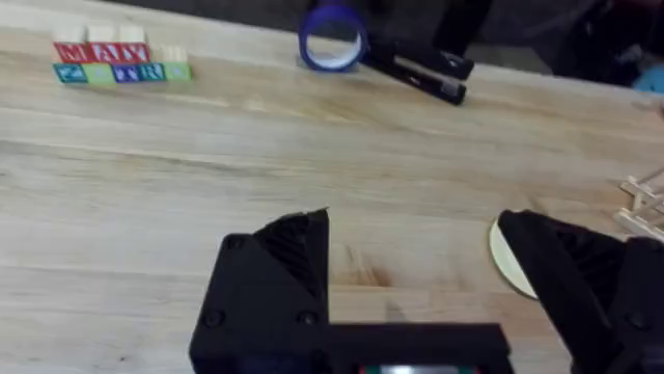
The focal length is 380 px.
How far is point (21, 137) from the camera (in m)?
0.416
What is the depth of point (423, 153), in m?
0.520
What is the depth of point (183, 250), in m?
0.384
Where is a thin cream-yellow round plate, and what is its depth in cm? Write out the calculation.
Position in the image: (505, 261)
Opposite edges: (490, 230), (522, 292)
Size in pixels = √((522 - 490)² + (292 - 230)²) = 70 px
Physical size ≈ 7.9 cm
Depth = focal length × physical size / size in pixels = 380 × 7.9 / 70 = 42.9 cm
